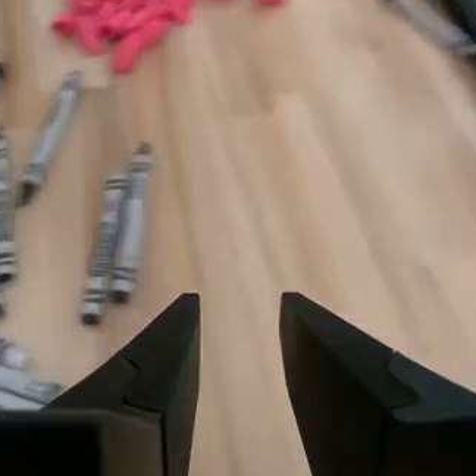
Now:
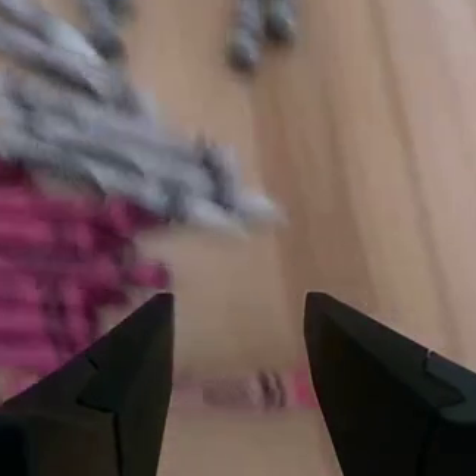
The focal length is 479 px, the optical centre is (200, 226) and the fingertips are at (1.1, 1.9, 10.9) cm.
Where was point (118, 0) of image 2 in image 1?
[4, 278]
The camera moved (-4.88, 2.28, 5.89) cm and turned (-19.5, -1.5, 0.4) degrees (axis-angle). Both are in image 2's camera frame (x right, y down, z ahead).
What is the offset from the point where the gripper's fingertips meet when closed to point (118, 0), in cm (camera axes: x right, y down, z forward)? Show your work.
Same point in image 1: (4, 278)
Lens distortion: small
With the camera's turn undone = (4, 278) rotated by (19.5, 1.5, -0.4) degrees = (14, 114)
Parallax in y = 114 − 0 = 114 px
Pixels from centre = 114 − 226 = -112 px
Depth = (focal length × move down − pixels from centre × move ahead) ÷ parallax = (479 × 2.28 − (-112) × 5.89) ÷ 114 = (1092.12 − (-659.68)) ÷ 114 = 1751.8 ÷ 114 = 15.4 cm
Right of the camera = (x − centre x) × depth ÷ focal length = (118 − 200) × 15.4 ÷ 479 = -2.6 cm
Down from the camera = (y − centre y) × depth ÷ focal length = (0 − 226) × 15.4 ÷ 479 = -7.3 cm
Offset = (right, down, depth) − fingertips = (-2.6, -7.3, 15.4) − (1.1, 1.9, 10.9) = (-3.7, -9.2, 4.5) cm
Between the fingers? no
